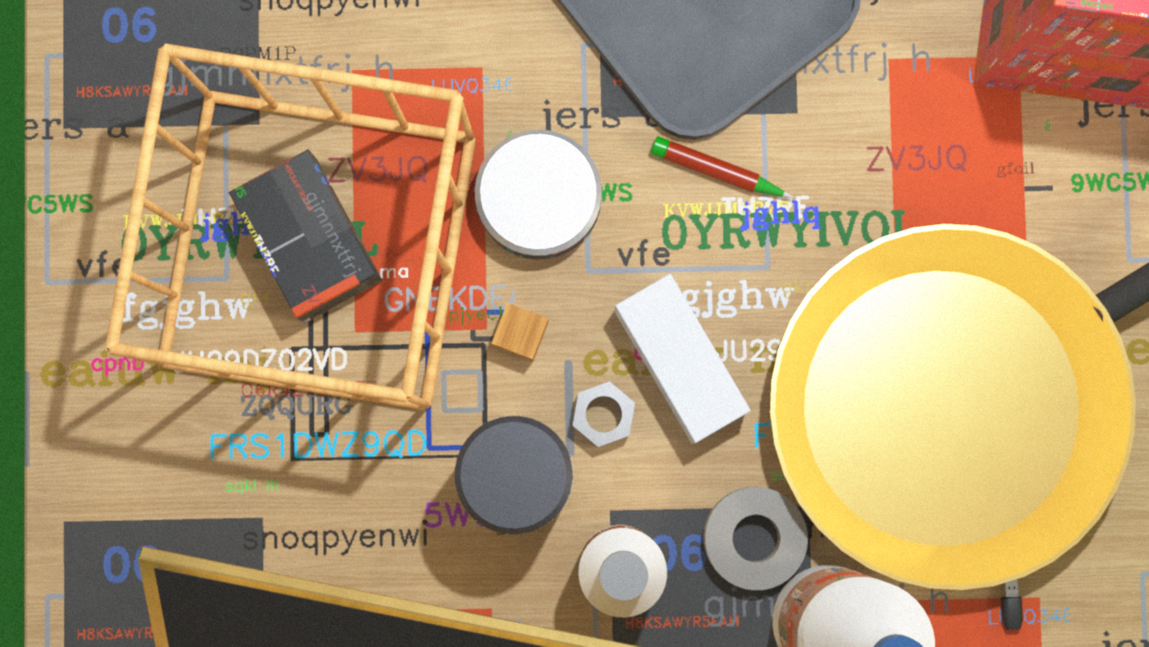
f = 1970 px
point (449, 411) depth value	1.34m
the nut at (609, 393) depth value	1.32m
3D dist point (417, 318) to the bottle at (622, 571)	0.20m
point (716, 2) depth value	1.35m
